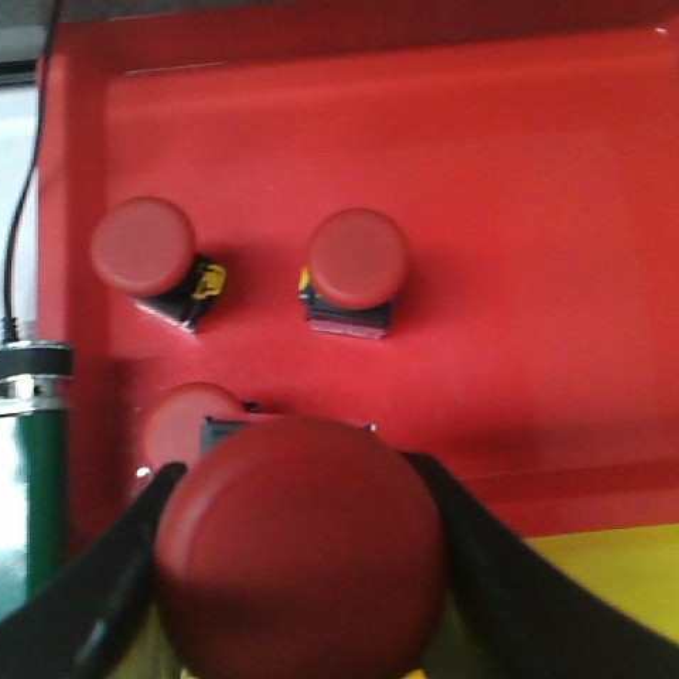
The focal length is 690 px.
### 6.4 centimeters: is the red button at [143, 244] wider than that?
No

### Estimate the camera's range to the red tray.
34.0 centimeters

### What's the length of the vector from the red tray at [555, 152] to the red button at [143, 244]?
20.8 centimeters

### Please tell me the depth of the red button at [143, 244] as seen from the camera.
25.5 centimeters

